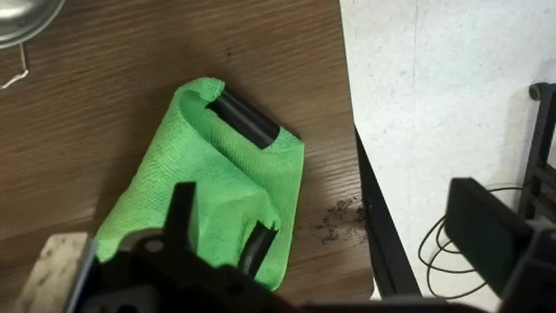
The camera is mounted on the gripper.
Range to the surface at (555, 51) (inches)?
Close to 44.1 inches.
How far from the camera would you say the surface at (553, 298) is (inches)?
Close to 3.5 inches.
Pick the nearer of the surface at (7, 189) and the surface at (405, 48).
The surface at (7, 189), it seems.
